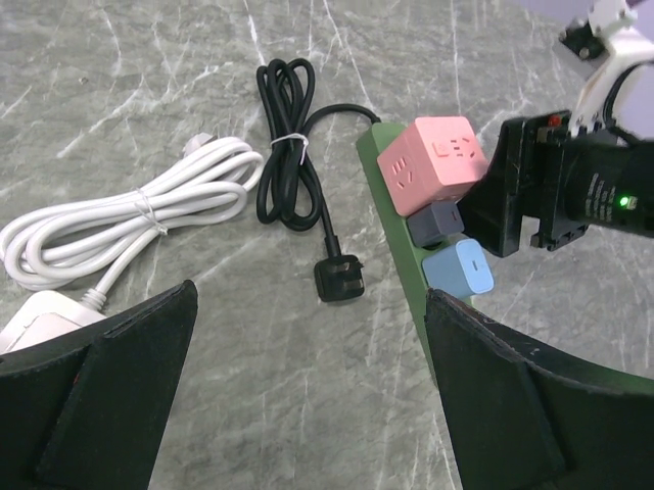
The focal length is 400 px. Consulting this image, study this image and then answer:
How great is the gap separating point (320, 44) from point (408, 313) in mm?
290

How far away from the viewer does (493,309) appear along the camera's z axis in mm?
400

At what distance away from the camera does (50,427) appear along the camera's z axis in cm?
7.1

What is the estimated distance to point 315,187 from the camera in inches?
12.98

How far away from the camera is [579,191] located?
0.870ft

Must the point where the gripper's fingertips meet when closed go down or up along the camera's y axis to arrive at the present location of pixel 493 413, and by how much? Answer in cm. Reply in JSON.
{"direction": "down", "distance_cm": 2.0}

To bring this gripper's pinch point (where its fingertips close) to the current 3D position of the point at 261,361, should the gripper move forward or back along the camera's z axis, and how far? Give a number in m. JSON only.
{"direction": "forward", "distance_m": 0.138}

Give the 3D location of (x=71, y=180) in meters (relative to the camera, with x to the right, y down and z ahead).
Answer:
(-0.175, -0.046, 0.272)

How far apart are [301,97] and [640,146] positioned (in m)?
0.255

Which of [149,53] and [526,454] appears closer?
[526,454]

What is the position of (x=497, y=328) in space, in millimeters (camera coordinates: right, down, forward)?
(44, 21, 102)

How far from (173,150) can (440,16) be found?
0.422 meters

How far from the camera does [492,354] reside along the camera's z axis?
0.292 ft

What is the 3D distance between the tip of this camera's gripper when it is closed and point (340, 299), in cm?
17.0

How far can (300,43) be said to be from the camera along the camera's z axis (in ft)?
1.330

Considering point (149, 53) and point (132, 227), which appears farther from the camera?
point (149, 53)

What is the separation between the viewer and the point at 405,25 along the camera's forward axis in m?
0.490

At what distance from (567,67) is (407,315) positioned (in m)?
0.557

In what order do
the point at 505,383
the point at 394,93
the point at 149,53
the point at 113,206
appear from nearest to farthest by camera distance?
the point at 505,383 → the point at 113,206 → the point at 149,53 → the point at 394,93

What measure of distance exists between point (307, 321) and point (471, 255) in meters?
0.137

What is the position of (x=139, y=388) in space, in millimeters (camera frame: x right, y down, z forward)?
(-49, 37, 105)

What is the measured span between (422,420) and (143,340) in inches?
11.06

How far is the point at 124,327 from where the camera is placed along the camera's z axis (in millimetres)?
99

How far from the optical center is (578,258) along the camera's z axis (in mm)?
489

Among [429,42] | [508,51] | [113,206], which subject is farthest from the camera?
[508,51]

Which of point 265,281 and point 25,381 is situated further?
point 265,281

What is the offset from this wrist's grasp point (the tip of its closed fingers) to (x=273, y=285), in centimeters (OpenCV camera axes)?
(-3.5, 1.2, 16.1)
